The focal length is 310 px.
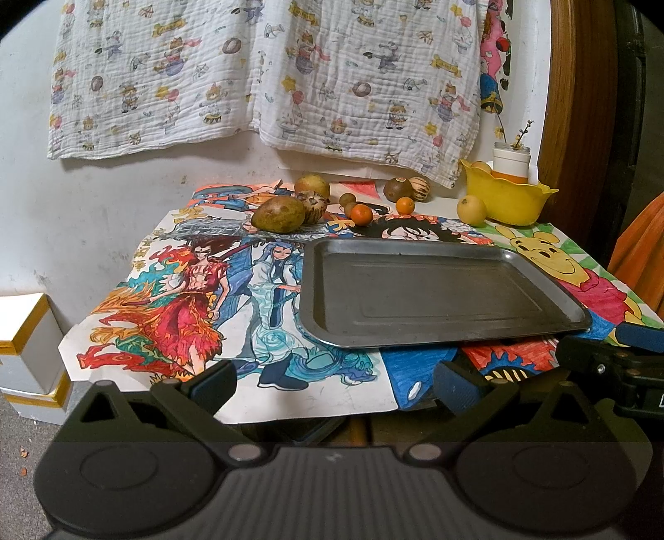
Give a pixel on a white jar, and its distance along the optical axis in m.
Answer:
[510,161], 0.496 m

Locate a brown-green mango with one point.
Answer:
(277, 214)

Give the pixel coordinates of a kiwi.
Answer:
[398, 190]

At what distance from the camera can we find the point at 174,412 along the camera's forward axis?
0.074 metres

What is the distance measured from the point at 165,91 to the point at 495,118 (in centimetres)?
72.6

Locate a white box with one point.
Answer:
(25,349)

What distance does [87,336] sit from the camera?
180 mm

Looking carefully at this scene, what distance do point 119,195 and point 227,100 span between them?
12.85 inches

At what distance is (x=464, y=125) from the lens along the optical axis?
55.0cm

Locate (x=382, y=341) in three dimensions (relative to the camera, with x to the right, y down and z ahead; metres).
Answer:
(0.034, 0.039, 0.222)

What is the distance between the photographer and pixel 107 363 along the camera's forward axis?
0.165 metres

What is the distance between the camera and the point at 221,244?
34.8 centimetres

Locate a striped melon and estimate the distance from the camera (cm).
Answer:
(312, 203), 44.0 cm

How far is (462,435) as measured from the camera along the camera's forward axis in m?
0.065

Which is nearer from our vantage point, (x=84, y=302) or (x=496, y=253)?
(x=496, y=253)

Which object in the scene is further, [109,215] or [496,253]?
[109,215]

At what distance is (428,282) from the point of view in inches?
13.03

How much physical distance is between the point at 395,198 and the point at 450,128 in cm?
20.4

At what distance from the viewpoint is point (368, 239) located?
0.389 metres

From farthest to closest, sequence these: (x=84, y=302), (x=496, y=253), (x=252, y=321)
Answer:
1. (x=84, y=302)
2. (x=496, y=253)
3. (x=252, y=321)

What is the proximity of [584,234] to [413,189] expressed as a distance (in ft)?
1.678

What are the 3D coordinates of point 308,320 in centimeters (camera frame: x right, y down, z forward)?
(-2.1, 2.5, 23.7)

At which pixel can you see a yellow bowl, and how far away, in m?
[508,200], 0.503 m
